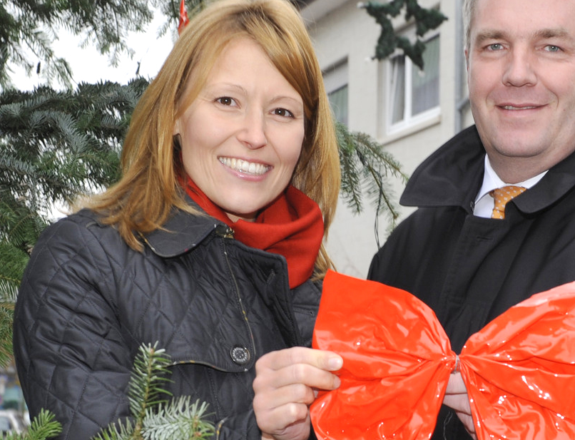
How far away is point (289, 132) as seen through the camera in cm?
225

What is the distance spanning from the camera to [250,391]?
6.46ft

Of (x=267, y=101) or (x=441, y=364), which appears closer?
(x=441, y=364)

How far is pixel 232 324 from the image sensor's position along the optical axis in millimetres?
2070

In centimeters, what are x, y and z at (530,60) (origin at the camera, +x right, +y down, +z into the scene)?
(48, -32, 232)

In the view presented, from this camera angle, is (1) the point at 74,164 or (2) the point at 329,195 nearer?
(2) the point at 329,195

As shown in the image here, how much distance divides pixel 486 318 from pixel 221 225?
531mm

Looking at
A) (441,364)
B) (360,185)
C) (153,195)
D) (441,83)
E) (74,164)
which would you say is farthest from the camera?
(441,83)

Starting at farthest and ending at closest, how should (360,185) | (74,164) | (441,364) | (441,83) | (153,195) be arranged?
1. (441,83)
2. (360,185)
3. (74,164)
4. (153,195)
5. (441,364)

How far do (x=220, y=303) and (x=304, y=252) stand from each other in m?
0.26

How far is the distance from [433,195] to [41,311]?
0.86m

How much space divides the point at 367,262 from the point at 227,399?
1499 cm

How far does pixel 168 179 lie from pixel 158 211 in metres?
0.07

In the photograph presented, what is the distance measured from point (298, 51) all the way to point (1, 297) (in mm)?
840

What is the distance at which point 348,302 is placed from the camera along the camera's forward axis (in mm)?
1861

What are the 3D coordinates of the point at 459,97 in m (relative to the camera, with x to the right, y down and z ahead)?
(1.63, -1.16, 11.22)

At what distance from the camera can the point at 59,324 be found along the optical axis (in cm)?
198

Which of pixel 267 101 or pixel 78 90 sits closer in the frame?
pixel 267 101

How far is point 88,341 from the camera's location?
1.97 m

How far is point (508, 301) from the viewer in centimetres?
222

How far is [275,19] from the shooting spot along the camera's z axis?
7.42ft

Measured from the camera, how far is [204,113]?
86.8 inches

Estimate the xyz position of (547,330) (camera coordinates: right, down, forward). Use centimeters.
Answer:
(38, 16, 172)
